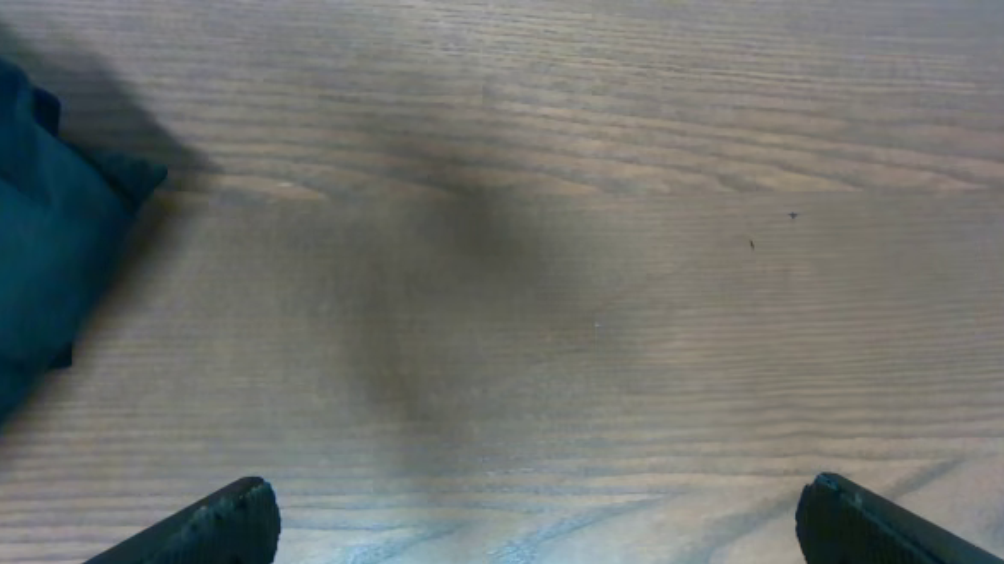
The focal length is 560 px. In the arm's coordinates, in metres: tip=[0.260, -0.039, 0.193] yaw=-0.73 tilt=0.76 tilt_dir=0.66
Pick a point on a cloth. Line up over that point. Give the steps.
Cloth: pixel (70, 190)
Spot straight below the gripper: (472, 484)
Error right in the picture ≈ -0.161 m
Error up in the picture ≈ 0.107 m
Picture right, in the arm's axes = (cos(yaw), sin(yaw)) = (cos(-0.73), sin(-0.73)) = (0.745, -0.667)
Picture up, in the arm's axes = (-sin(yaw), cos(yaw)) = (0.667, 0.745)
Move = error right × picture right + error up × picture up = -0.161 × (0.745, -0.667) + 0.107 × (0.667, 0.745) = (-0.049, 0.187) m
New position = tip + move = (0.260, -0.039) + (-0.049, 0.187) = (0.211, 0.148) m
Length of the move = √((-0.049)² + 0.187²) = 0.193 m
Lined up before moving (within 0.02 m)? 0.193 ≥ 0.02, so no
